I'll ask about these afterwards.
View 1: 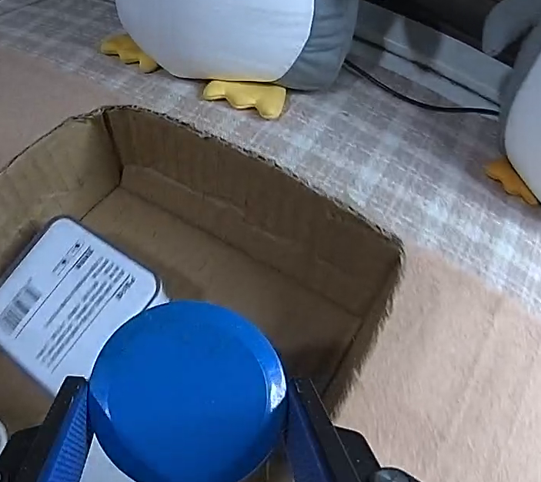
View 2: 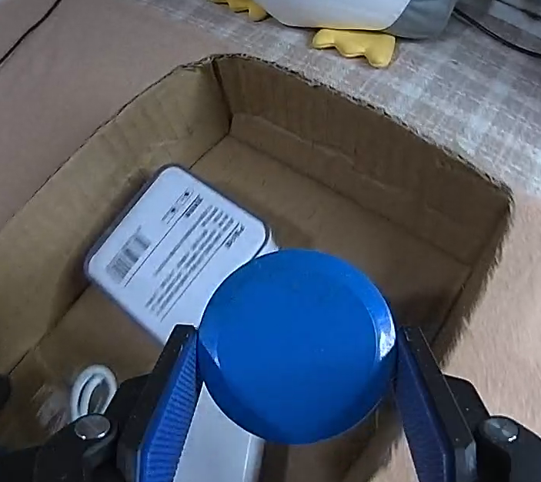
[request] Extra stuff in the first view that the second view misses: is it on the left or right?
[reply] right
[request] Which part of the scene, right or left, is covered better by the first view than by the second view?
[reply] right
